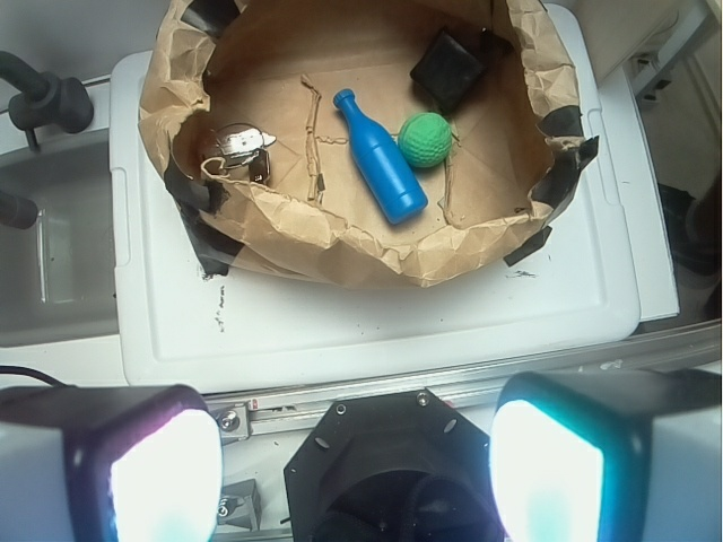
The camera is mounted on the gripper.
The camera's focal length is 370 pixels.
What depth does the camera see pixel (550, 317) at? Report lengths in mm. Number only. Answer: 288
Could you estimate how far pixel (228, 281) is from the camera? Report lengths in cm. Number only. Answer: 29.5
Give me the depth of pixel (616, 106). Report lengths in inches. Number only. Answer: 11.8
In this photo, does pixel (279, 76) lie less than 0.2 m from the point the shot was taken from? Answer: No.
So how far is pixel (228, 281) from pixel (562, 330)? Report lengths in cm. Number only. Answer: 26.6
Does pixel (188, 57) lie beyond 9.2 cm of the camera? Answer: Yes.
